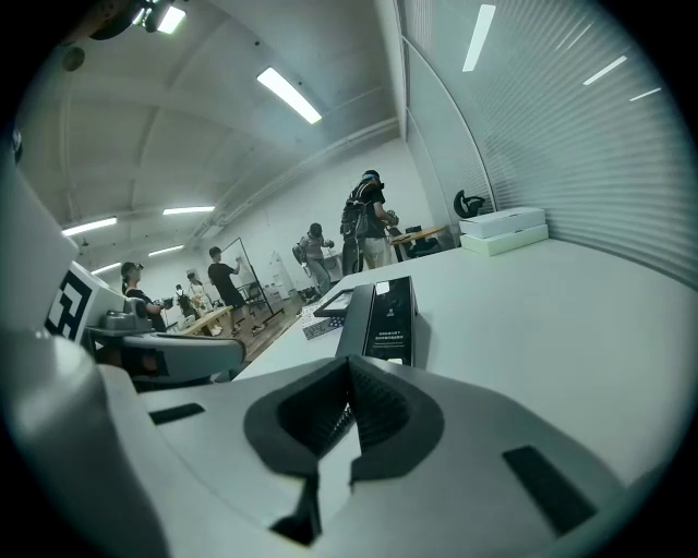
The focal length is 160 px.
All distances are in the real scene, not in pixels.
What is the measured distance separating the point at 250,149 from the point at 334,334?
399.8 centimetres

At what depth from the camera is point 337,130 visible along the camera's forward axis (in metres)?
2.447

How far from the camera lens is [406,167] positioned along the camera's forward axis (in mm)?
2761

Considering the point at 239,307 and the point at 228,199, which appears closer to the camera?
the point at 239,307

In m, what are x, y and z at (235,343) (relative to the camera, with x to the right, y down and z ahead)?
(-0.101, 0.060, 0.124)

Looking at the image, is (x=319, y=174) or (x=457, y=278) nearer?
(x=457, y=278)

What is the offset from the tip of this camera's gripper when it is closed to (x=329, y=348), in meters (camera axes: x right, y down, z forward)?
(-0.033, 0.102, 0.232)

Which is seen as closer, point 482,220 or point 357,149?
point 482,220

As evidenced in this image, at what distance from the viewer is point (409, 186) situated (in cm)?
283.7

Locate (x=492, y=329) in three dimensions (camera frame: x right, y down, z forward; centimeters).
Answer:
(23.8, 8.8, 21.5)

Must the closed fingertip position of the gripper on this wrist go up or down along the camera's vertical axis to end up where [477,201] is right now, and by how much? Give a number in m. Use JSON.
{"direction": "up", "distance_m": 0.536}

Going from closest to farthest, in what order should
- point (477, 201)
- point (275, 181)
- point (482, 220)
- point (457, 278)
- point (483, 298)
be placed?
point (483, 298), point (457, 278), point (482, 220), point (477, 201), point (275, 181)

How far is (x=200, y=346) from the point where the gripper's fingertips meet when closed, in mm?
112

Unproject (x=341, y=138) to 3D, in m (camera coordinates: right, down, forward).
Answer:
(-0.116, -2.532, 2.507)

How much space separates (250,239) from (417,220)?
168.33 inches

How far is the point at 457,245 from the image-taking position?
1817 millimetres

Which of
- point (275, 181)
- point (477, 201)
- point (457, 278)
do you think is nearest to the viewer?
point (457, 278)

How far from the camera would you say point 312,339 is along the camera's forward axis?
1.305ft

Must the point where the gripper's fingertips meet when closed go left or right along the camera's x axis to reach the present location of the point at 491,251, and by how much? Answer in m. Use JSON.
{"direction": "right", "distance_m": 0.526}

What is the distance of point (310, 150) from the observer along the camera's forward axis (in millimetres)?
2786

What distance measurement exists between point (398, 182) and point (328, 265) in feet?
7.195

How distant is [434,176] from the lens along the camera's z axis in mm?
1794

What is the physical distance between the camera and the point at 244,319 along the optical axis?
2.953 m

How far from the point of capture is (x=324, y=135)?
2.509 m

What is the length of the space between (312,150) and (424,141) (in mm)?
2229

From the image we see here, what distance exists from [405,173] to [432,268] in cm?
305.9

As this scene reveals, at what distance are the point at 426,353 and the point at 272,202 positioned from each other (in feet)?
14.825
